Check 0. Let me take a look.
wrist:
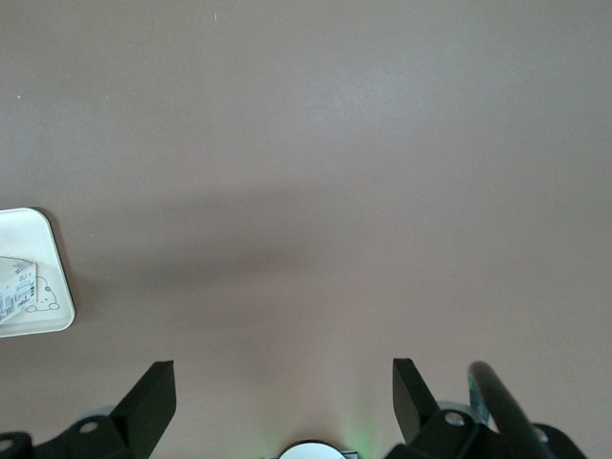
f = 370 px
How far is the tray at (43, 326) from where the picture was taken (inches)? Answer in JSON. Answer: {"value_in": 25.4}
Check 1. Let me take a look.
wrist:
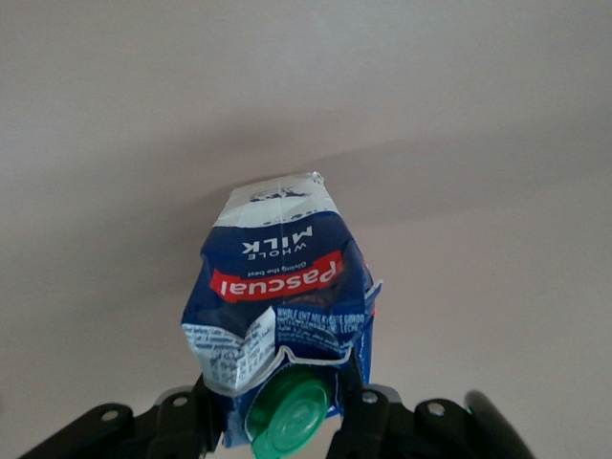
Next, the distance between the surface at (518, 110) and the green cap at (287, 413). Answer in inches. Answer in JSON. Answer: {"value_in": 13.7}
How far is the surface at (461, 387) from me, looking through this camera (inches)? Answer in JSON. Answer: {"value_in": 18.4}
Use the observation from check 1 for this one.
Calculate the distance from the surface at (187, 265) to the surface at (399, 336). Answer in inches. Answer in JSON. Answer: {"value_in": 9.9}
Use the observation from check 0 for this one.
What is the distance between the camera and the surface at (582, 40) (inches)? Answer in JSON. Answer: {"value_in": 21.1}
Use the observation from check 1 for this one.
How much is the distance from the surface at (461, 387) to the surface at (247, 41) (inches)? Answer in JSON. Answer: {"value_in": 18.3}
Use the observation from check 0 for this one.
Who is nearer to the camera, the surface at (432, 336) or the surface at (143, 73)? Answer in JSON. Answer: {"value": "surface at (143, 73)"}
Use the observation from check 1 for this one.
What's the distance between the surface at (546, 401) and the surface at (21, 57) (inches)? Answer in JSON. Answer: {"value_in": 27.2}
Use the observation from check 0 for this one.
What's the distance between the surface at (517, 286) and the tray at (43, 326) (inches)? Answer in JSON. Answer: {"value_in": 32.6}
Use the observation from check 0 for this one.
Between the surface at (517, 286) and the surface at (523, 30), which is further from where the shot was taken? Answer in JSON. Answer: {"value": "surface at (517, 286)"}
